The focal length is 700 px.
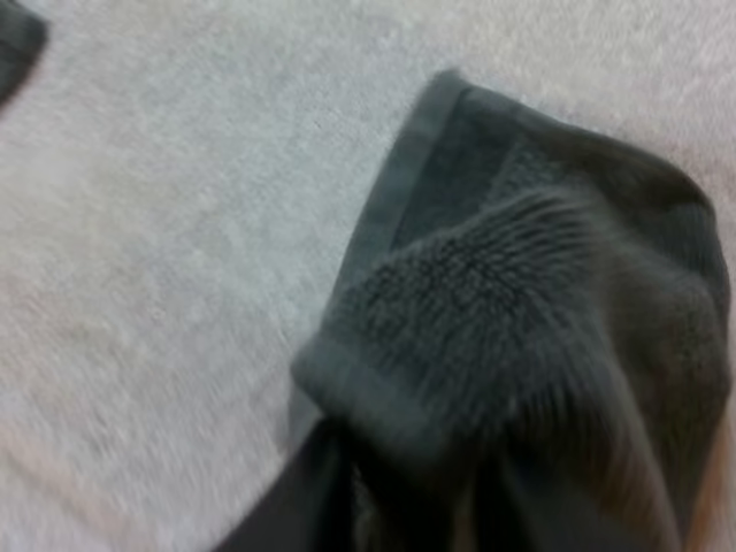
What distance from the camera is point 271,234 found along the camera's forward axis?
32.4 cm

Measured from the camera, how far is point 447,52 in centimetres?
33.2

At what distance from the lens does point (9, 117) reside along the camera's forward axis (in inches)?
13.91

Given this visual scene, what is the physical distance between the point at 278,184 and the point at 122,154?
8.0 centimetres

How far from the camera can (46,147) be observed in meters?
0.348

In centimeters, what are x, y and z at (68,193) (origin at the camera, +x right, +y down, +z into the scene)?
(-14.9, -4.5, 34.2)

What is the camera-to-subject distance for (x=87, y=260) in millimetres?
334

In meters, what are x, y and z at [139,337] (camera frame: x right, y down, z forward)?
(-0.108, 0.023, 0.322)

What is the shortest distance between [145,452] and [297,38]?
207 mm

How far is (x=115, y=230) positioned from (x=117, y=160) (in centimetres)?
3.5

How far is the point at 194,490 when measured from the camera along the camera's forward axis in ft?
0.997

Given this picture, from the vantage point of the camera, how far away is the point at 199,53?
0.349m

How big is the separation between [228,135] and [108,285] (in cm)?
9.1

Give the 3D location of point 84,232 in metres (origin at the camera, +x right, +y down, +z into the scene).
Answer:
(-0.139, -0.026, 0.337)

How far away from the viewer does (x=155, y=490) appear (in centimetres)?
30.6

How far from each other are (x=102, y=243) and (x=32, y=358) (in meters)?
0.062

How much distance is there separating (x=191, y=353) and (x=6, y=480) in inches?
3.99

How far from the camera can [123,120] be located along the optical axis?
13.63 inches
